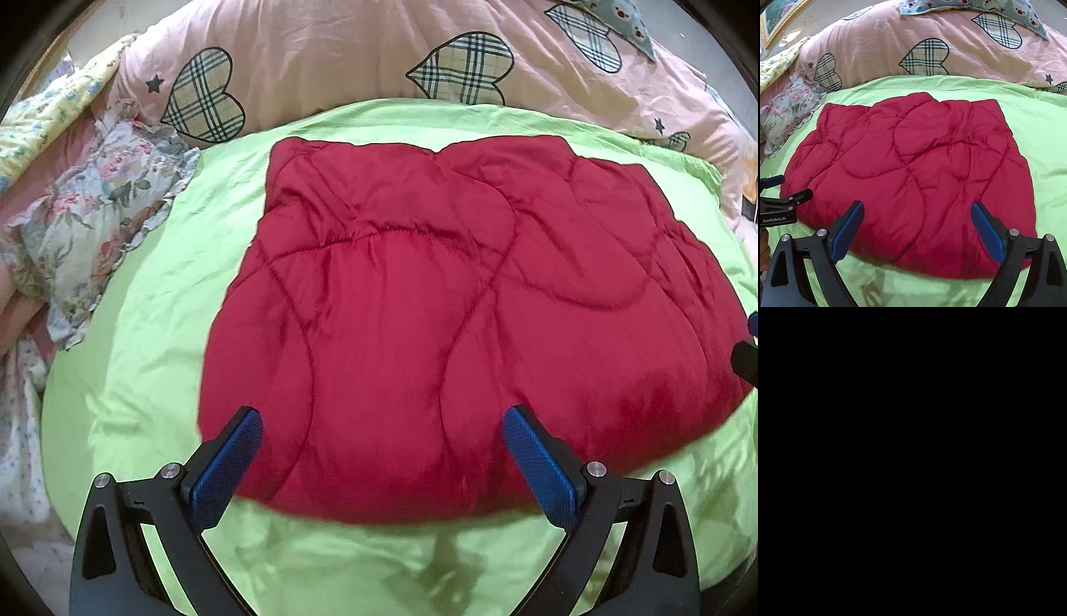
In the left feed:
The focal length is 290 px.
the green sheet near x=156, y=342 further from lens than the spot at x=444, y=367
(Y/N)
Y
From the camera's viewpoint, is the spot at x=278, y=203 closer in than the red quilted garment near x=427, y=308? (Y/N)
N
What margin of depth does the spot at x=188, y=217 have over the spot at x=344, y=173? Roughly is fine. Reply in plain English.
The spot at x=188, y=217 is farther from the camera than the spot at x=344, y=173 by 190mm.
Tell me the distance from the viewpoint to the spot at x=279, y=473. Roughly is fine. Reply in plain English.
In this image, the depth of the spot at x=279, y=473 is roughly 139mm.
